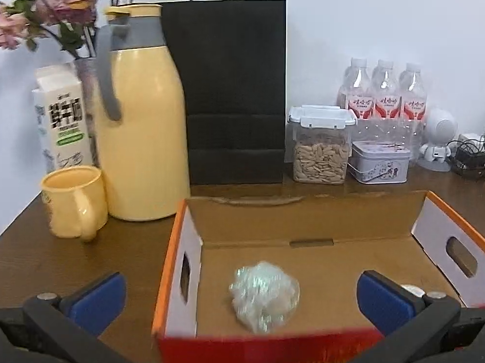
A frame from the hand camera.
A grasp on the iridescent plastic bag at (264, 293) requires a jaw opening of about 6.2 centimeters.
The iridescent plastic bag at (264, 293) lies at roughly 30.9 centimeters from the camera.
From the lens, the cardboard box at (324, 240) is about 46.4 centimeters away.
